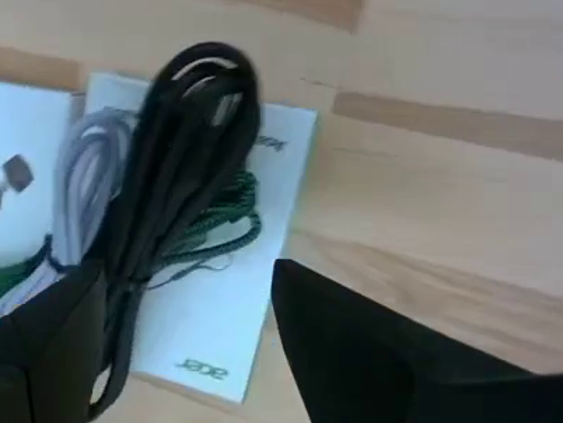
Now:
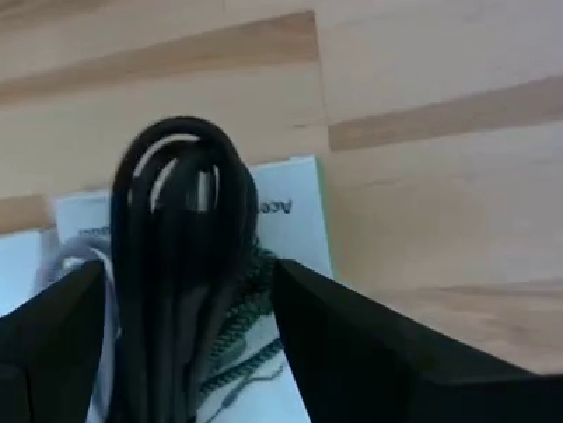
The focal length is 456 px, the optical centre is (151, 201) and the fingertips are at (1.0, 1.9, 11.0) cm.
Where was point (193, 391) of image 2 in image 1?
[157, 258]
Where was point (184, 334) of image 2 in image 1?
[167, 212]
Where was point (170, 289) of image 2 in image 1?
[170, 174]
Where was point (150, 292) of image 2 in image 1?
[153, 170]
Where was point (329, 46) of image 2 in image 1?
[370, 24]
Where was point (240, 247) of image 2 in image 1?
[232, 162]
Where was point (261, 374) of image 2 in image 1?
[210, 265]
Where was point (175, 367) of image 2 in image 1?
[151, 236]
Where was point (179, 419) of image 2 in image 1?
[141, 273]
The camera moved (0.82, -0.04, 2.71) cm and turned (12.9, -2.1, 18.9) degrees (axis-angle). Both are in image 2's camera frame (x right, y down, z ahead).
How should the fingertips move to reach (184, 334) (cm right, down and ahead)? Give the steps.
Same point in image 1: (167, 212)
Lens distortion: small
With the camera's turn undone = (167, 212) rotated by (-12.9, 2.1, -18.9) degrees = (204, 306)
Shift in y = 306 - 334 = -28 px
Pixels from centre = 306 - 201 = 105 px
Depth = (focal length * move down - pixels from centre * move ahead) / shift = (456 * (-0.04) - 105 * 2.71) / (-28) = (-18.24 - 284.55) / (-28) = -302.79 / (-28) = 10.8 cm
Right of the camera = (x - centre x) * depth / focal length = (184 - 151) * 10.8 / 456 = 0.8 cm
Down from the camera = (y - centre y) * depth / focal length = (334 - 201) * 10.8 / 456 = 3.2 cm
From the fingertips = (right, down, depth) - fingertips = (0.8, 3.2, 10.8) - (1.0, 1.9, 11.0) = (-0.2, 1.3, -0.2) cm
Would the fingertips close on that exact spot? maybe
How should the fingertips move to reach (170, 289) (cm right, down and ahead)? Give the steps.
Same point in image 1: (170, 174)
Lens distortion: small
With the camera's turn undone = (170, 174) rotated by (-12.9, 2.1, -18.9) degrees = (194, 268)
Shift in x = 194 - 170 = 24 px
Pixels from centre = 194 - 151 = 43 px
Depth = (focal length * move right - pixels from centre * move ahead) / shift = (456 * 0.82 - 43 * 2.71) / 24 = (373.92 - 116.53) / 24 = 257.39 / 24 = 10.7 cm
Right of the camera = (x - centre x) * depth / focal length = (170 - 151) * 10.7 / 456 = 0.4 cm
Down from the camera = (y - centre y) * depth / focal length = (289 - 201) * 10.7 / 456 = 2.1 cm
From the fingertips = (right, down, depth) - fingertips = (0.4, 2.1, 10.7) - (1.0, 1.9, 11.0) = (-0.6, 0.2, -0.3) cm
Would the fingertips close on that exact spot? yes
